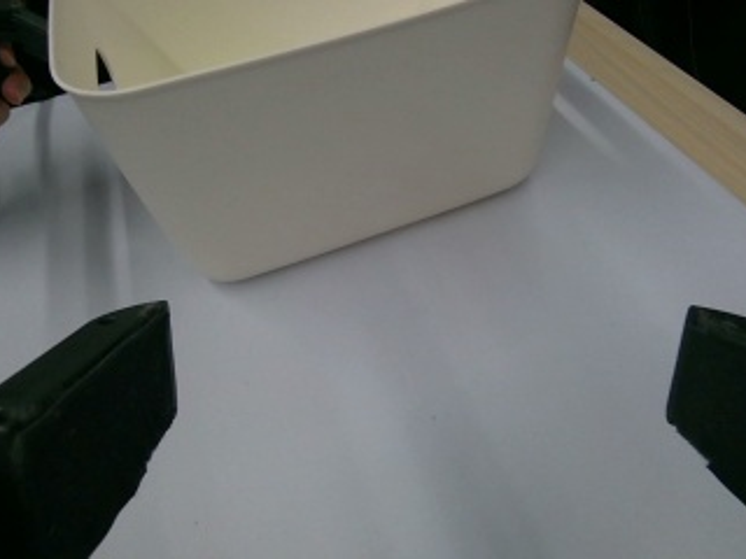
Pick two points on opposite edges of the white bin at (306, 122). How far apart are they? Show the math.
Actual span ≈ 23.9 cm
Edges: (103, 140), (539, 140)
Apparent span = 539 - 103 = 436 px
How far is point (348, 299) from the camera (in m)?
0.310
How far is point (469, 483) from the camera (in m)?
0.241
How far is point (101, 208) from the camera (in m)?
0.377
